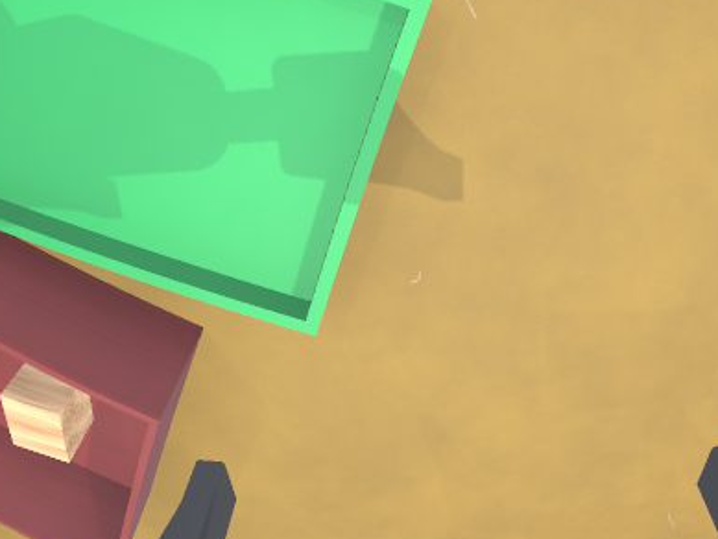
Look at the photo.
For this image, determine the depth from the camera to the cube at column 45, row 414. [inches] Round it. 9in.
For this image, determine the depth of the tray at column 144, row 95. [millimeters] 185mm.
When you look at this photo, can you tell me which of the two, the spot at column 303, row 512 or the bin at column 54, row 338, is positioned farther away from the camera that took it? The spot at column 303, row 512.
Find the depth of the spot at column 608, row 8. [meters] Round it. 0.16m.
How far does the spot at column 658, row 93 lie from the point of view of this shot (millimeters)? 175mm.
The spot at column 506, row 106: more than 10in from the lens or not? No.
